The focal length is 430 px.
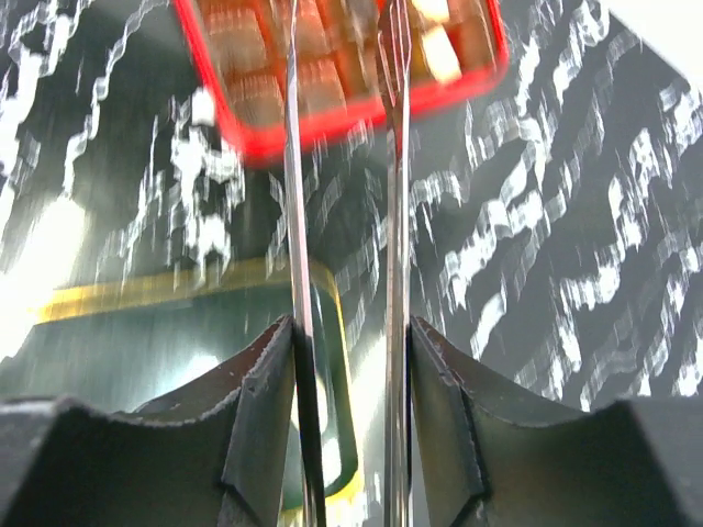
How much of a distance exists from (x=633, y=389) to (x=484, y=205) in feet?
0.807

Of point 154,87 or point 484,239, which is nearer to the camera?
point 154,87

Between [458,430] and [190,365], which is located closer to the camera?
[458,430]

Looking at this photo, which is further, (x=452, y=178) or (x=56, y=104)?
(x=452, y=178)

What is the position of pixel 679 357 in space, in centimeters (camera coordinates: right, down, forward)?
(32.6, 9.0, 42.8)

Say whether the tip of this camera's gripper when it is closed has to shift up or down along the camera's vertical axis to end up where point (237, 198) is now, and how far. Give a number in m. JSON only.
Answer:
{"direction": "up", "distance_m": 0.067}

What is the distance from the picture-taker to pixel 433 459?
3.93 inches

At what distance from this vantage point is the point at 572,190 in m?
0.370

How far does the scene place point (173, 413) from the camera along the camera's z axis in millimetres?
69

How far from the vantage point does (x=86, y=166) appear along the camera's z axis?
0.264 meters

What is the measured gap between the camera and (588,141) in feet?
1.212

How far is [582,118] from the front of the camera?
0.366 m

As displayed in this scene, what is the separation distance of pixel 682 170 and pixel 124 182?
47.8 cm

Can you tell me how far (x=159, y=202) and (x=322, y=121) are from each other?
0.390ft

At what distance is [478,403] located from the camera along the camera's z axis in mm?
74

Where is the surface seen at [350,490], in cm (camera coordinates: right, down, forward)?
(-0.4, 16.5, 31.8)

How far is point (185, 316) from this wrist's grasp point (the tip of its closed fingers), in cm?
17.7

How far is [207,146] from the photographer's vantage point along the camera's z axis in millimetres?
283

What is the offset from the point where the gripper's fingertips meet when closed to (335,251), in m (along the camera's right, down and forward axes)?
(-0.013, -0.031, 0.166)

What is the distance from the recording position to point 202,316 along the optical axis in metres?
0.289

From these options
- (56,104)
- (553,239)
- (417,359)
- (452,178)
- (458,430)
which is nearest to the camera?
(458,430)

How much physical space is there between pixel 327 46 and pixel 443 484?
284mm

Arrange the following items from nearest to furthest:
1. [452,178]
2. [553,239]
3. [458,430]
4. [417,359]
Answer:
[458,430]
[417,359]
[452,178]
[553,239]

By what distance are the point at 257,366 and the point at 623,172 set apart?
0.404 meters

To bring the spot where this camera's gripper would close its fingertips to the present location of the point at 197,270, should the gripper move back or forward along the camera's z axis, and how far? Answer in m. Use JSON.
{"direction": "forward", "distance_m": 0.139}

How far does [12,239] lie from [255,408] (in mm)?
256

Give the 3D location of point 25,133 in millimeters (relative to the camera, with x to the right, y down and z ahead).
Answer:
(-197, -80, 254)
